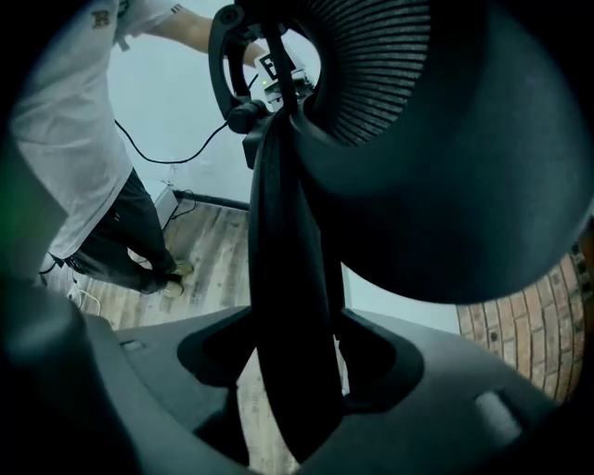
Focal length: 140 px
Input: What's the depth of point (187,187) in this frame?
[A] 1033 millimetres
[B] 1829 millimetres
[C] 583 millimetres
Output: A
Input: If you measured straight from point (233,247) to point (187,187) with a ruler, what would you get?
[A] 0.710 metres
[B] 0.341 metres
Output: A
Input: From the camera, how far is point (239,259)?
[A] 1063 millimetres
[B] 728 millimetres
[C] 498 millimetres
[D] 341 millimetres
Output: A
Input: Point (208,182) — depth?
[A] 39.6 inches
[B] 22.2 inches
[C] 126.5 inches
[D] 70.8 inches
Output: A
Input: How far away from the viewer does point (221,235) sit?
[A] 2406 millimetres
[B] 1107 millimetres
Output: B
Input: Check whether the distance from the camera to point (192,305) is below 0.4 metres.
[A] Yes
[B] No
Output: B
